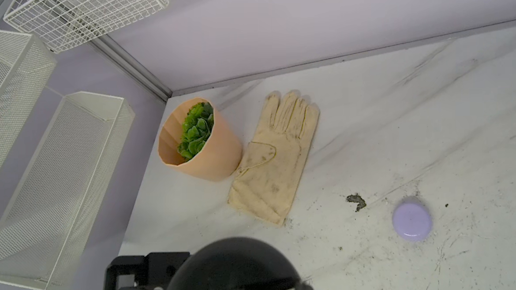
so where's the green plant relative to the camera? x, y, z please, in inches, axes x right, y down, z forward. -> (-5.0, -0.3, 21.2)
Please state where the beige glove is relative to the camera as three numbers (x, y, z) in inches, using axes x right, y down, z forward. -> (-0.1, 3.8, 22.1)
